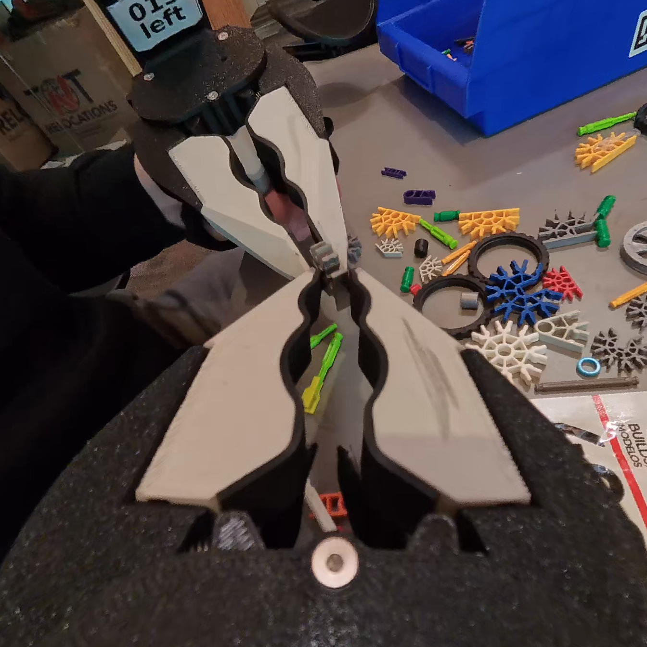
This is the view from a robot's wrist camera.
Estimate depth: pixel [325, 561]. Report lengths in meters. 0.053
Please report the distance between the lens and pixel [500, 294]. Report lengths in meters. 0.204
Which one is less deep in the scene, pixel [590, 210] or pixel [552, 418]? pixel [552, 418]
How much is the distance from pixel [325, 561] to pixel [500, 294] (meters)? 0.185
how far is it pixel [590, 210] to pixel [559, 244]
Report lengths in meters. 0.037
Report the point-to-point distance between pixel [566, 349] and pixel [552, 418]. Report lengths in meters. 0.044
